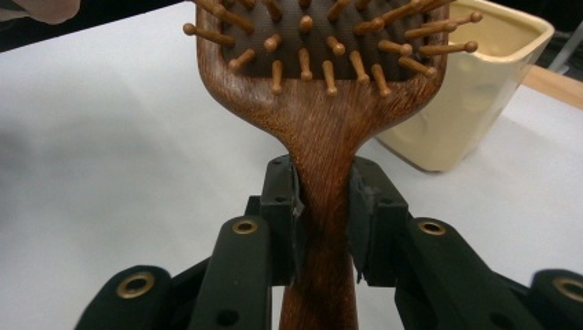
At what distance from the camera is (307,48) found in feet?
0.25

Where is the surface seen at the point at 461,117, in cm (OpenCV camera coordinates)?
(11.5, -3.2, 20.1)

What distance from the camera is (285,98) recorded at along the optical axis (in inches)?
3.04

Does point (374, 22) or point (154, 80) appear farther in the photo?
point (154, 80)

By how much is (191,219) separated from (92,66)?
0.900 ft

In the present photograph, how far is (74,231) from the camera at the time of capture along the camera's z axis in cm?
22.3

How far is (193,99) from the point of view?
1.065 ft

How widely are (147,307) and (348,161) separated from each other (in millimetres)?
56

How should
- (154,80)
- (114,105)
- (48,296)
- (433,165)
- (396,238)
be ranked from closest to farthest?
1. (396,238)
2. (48,296)
3. (433,165)
4. (114,105)
5. (154,80)

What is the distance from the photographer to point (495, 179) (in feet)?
0.82

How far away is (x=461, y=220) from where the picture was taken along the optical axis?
226mm

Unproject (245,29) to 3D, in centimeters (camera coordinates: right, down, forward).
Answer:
(-1.2, -3.4, 7.6)

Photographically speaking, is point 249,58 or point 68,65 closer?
point 249,58

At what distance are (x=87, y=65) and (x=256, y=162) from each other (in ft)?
0.91

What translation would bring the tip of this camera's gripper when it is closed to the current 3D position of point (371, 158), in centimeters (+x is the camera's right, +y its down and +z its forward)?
(6.3, -1.2, 15.5)

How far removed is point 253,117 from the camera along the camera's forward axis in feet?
0.26

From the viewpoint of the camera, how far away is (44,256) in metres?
0.21

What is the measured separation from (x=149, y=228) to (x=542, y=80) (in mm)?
478

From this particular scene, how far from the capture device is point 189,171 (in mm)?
260

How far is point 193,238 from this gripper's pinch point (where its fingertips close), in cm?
14.2

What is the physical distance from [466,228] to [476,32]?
15.4cm

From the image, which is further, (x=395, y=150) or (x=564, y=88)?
(x=564, y=88)

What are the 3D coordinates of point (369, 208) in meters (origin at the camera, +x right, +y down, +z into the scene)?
(0.017, 0.010, 0.067)

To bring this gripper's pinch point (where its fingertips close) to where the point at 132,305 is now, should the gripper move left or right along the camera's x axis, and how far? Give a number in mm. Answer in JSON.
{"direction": "left", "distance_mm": 36}

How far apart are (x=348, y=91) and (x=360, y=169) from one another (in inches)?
0.81

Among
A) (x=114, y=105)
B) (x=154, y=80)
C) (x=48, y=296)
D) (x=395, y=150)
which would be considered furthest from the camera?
(x=154, y=80)

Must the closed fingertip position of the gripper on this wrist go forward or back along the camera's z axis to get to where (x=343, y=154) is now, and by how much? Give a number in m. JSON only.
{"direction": "back", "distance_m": 0.033}
